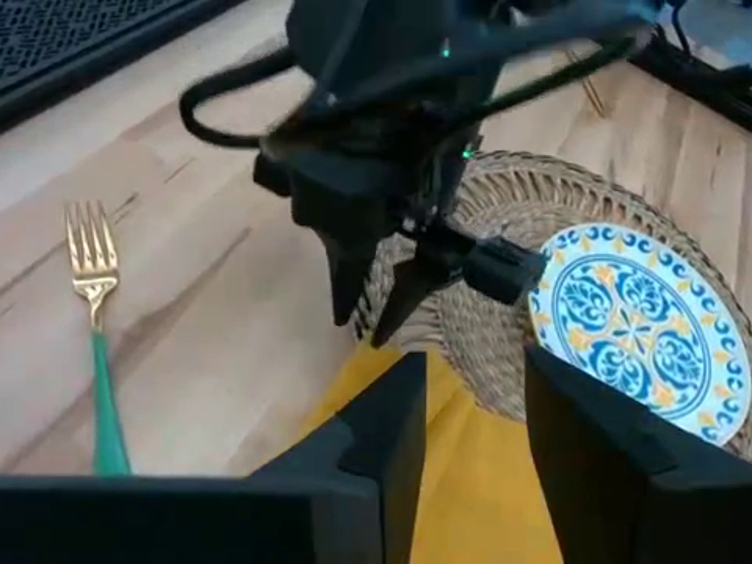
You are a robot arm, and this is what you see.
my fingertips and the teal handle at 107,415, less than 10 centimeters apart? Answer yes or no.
No.
